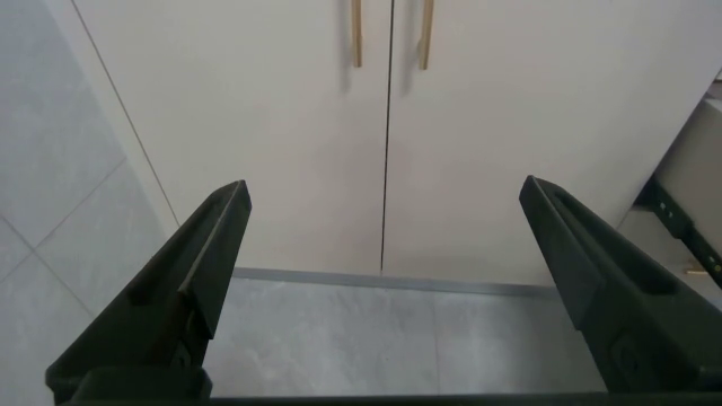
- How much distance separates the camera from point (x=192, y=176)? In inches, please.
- About 22.7 inches.
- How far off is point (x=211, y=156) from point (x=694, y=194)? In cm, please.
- About 64.9 centimeters.
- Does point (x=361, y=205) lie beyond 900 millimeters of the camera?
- No.
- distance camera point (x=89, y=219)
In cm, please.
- About 52.3 centimeters.
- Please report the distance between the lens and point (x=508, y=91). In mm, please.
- About 442 millimeters.
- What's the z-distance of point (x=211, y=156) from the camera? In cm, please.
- About 54.7 centimeters.
